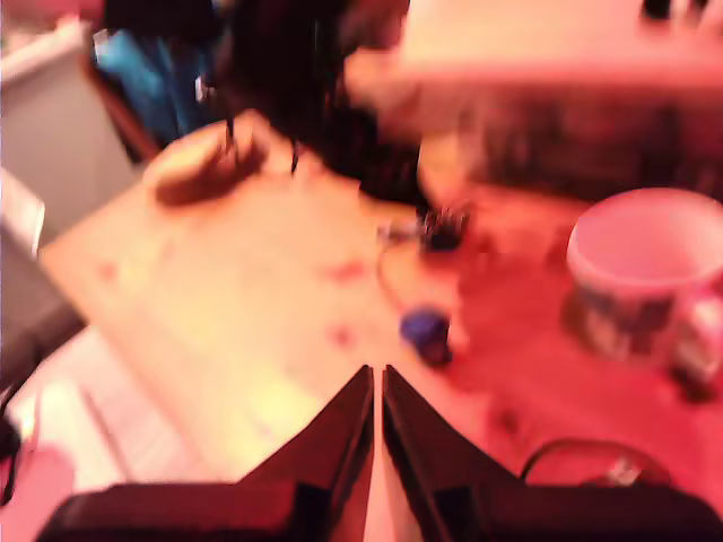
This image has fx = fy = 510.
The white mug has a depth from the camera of 13.3 inches.
